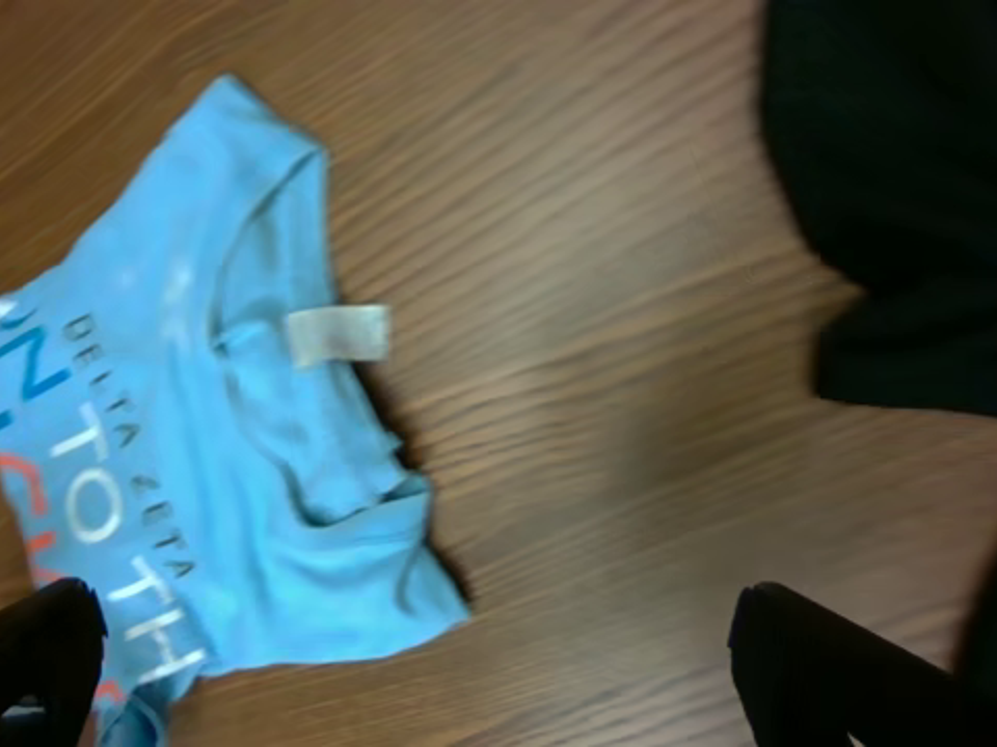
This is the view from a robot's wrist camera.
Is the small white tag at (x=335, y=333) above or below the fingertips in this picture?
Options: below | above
above
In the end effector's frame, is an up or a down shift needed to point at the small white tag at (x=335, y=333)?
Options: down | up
down
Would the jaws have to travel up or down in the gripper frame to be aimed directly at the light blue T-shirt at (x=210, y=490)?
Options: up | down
down
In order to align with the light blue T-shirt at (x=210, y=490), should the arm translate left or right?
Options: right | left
left
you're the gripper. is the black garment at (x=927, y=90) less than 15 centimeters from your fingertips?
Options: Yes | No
No
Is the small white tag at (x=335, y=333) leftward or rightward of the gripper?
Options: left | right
left
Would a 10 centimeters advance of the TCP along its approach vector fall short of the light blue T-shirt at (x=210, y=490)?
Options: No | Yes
Yes
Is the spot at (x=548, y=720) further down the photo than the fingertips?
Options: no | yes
yes
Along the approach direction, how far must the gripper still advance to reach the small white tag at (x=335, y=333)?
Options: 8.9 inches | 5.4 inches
8.9 inches
